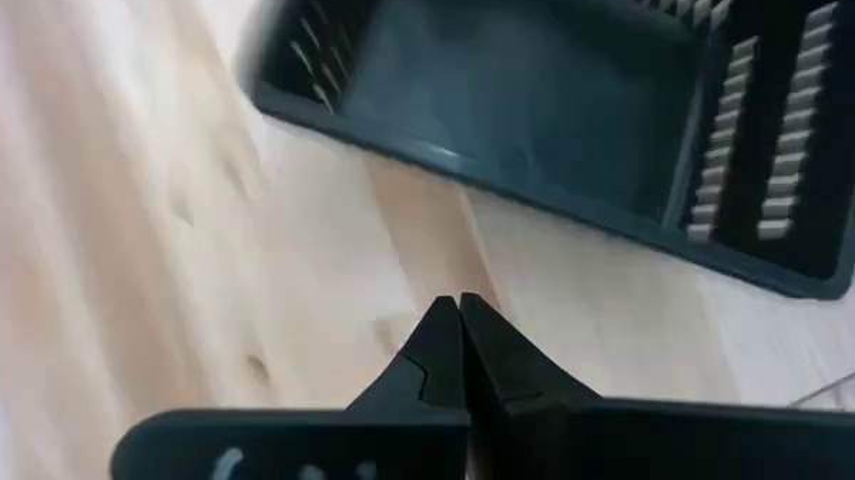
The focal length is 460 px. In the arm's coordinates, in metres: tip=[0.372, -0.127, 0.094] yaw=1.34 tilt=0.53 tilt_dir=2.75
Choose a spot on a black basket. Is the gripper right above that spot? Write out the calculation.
Black basket: at (634, 100)
Where the gripper would land: (407, 317)
Offset right in the image ≈ 0.090 m
Offset up in the image ≈ 0.089 m
Image right, in the arm's axes = (cos(yaw), sin(yaw)) = (cos(1.34), sin(1.34)) = (0.229, 0.973)
Image up, in the arm's axes = (-sin(yaw), cos(yaw)) = (-0.973, 0.229)
Move = offset right · image right + offset up · image up = 0.090 · (0.229, 0.973) + 0.089 · (-0.973, 0.229) = (-0.066, 0.108) m
Goal = tip + move = (0.372, -0.127) + (-0.066, 0.108) = (0.306, -0.019) m
Distance to move = √((-0.066)² + 0.108²) = 0.127 m
Lined up (within 0.02 m)? 0.127 ≥ 0.02, so no
